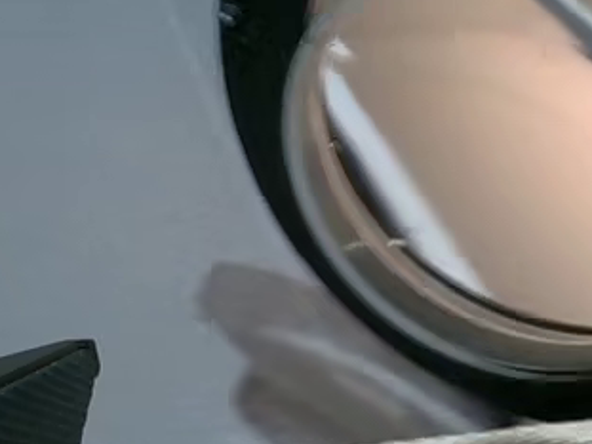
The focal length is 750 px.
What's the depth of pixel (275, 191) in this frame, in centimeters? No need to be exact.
52 cm.

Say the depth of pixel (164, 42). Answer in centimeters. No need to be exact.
115 cm.

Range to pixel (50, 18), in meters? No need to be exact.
1.15 m.

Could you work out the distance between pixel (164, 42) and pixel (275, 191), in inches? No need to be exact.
28 in.

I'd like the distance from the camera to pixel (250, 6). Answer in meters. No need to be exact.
0.45 m.

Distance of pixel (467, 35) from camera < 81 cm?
Yes.

